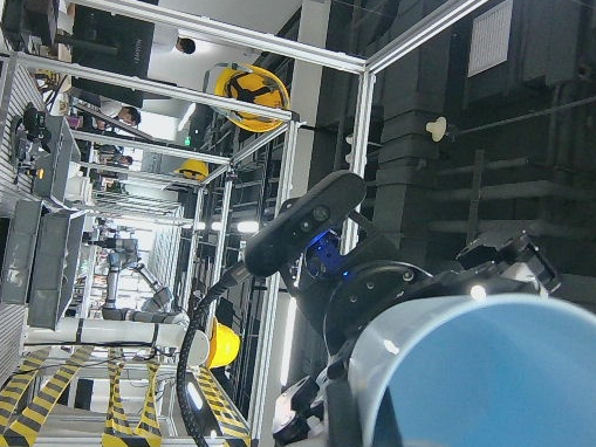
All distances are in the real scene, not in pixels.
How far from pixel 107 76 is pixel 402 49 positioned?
992 mm

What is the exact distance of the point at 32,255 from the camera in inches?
70.64

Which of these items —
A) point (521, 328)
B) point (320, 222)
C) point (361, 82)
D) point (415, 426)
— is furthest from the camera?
point (361, 82)

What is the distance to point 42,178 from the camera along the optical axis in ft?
6.854

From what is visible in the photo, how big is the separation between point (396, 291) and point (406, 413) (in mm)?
102

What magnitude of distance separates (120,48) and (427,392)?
2.240m

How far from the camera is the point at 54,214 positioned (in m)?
1.857

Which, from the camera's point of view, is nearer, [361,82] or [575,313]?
[575,313]

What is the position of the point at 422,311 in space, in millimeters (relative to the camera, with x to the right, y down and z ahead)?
(36, 26, 157)

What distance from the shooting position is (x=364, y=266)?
303 mm

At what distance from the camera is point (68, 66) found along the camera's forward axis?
171.0 cm

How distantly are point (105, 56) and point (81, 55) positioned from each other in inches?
3.58

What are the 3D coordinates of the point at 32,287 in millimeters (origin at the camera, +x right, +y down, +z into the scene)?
(-867, 208, 1799)

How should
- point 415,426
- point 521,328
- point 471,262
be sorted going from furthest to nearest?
point 471,262
point 415,426
point 521,328

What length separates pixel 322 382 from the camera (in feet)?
0.862

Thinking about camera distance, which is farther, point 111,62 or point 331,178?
point 111,62

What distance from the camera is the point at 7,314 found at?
2.127m

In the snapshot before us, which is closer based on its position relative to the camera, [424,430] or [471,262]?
[424,430]

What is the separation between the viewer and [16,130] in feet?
5.891

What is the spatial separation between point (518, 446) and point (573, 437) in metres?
0.023

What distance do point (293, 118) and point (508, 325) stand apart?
1783mm

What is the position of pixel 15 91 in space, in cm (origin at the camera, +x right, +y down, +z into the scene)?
(-88.6, -41.5, 172.9)

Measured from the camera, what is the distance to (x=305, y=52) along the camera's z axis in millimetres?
1310
